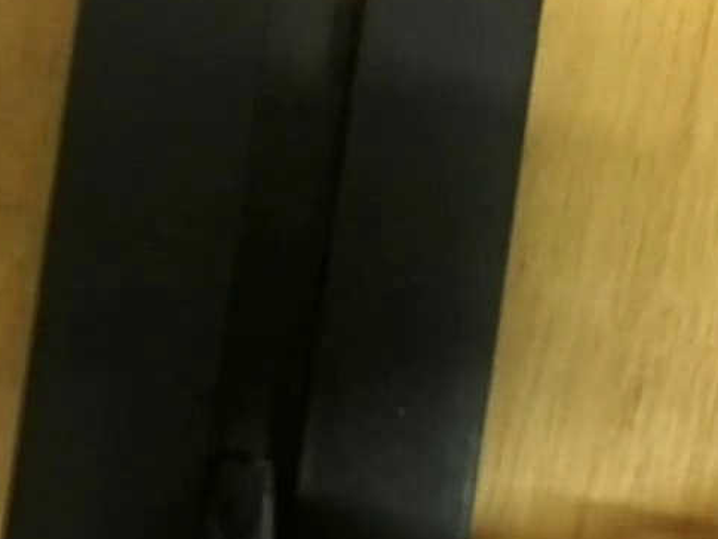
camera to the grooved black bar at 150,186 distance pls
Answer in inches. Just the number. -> 5.9
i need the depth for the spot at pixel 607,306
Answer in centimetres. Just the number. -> 17.2
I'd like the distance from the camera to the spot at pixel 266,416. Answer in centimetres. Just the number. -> 15.5
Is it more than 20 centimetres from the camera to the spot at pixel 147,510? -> no
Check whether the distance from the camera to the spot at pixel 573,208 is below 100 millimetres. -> no
